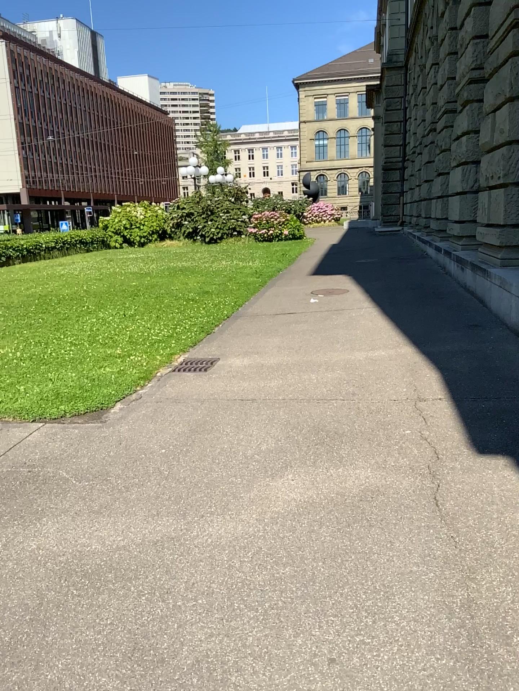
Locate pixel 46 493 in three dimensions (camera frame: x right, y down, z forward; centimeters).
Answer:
(-119, 87, 321)

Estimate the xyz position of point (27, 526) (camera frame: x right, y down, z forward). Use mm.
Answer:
(-1156, 943, 2873)

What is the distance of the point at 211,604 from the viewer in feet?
7.27

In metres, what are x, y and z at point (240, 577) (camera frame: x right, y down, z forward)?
(-0.07, 0.99, 2.37)

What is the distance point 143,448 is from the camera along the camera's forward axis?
378 centimetres

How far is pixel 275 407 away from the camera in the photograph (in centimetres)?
434

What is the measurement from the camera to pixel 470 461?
324 centimetres

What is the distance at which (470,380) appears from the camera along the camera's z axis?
181 inches

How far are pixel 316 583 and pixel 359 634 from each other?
0.31m

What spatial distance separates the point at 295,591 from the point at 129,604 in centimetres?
65

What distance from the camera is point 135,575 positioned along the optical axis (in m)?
2.43

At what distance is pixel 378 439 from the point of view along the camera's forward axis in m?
3.66

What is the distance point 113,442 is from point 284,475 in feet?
4.22

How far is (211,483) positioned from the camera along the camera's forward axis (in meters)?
3.23

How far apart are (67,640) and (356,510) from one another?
1415 millimetres

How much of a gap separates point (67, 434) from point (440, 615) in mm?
2885

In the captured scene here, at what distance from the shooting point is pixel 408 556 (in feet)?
7.97

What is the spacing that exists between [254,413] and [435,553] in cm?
202
